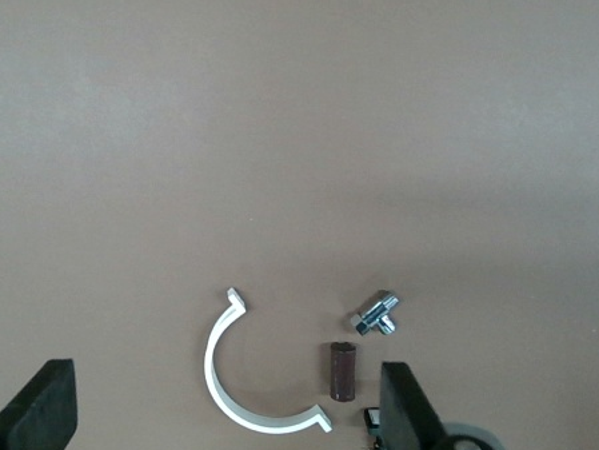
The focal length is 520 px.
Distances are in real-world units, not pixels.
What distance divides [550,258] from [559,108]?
0.173 meters

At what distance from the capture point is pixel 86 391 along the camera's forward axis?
606mm

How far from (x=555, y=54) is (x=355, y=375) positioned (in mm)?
434

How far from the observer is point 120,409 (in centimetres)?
61.3

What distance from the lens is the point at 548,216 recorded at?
0.620 metres

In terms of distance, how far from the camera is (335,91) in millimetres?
578

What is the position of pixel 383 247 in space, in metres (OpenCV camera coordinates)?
(0.096, 0.026, 0.610)

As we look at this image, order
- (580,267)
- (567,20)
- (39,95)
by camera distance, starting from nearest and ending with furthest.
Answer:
(39,95), (567,20), (580,267)

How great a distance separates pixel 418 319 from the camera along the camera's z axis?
627 millimetres

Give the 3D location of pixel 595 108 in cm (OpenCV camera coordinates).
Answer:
(33.6, -13.3, 60.5)

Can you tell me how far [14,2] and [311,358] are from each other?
1.730 feet

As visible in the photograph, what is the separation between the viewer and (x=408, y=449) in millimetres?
128

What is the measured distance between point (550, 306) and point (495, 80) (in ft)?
0.895

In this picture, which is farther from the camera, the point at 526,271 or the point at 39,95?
the point at 526,271

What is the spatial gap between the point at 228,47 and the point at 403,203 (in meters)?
0.265

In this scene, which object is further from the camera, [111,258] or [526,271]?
[526,271]

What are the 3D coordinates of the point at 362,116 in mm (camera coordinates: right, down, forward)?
(70, -122, 585)

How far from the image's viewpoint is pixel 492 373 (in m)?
0.645

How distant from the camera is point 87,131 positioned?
1.840 ft

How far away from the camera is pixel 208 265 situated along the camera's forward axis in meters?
0.595

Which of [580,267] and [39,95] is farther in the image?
[580,267]

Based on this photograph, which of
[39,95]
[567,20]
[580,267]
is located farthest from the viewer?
[580,267]

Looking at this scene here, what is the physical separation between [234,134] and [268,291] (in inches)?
7.32
